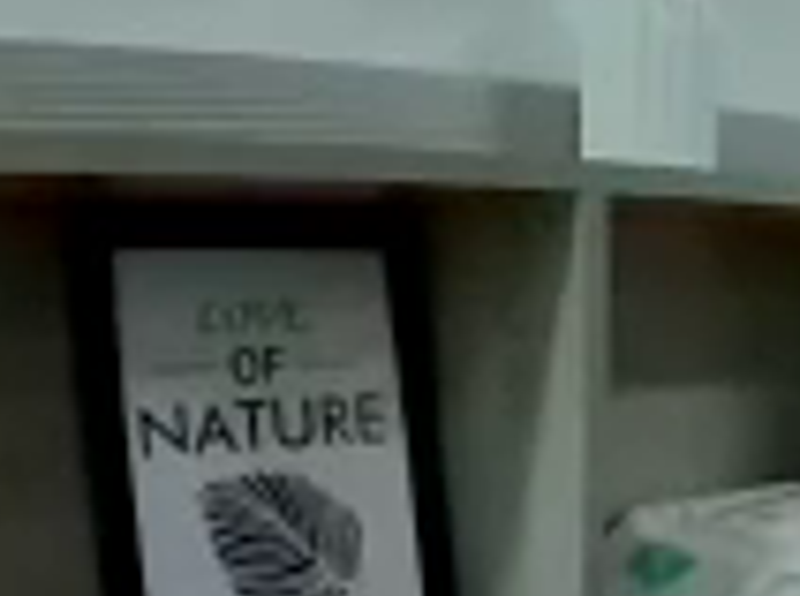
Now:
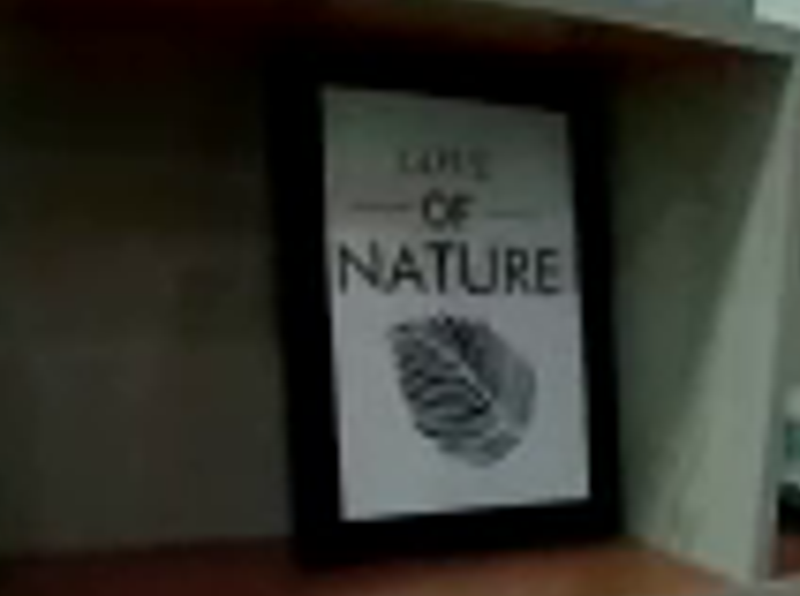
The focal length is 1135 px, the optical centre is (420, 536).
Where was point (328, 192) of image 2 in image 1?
[125, 357]
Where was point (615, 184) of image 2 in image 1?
[437, 320]
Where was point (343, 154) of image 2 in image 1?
[139, 317]
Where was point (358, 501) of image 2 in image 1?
out of view
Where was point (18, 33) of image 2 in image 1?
out of view
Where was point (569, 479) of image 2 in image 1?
out of view
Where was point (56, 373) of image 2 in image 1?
out of view
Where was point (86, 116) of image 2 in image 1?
out of view
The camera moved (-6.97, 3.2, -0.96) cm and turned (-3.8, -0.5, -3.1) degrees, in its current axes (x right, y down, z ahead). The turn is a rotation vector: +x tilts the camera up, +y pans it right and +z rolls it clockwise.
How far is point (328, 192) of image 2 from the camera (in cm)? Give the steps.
Match in image 1: (125, 357)
Lens distortion: too large to triangulate
Depth by eye ≈ 43.8 cm
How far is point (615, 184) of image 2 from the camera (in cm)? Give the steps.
Match in image 1: (437, 320)
Lens distortion: too large to triangulate
Depth by eye ≈ 49.2 cm
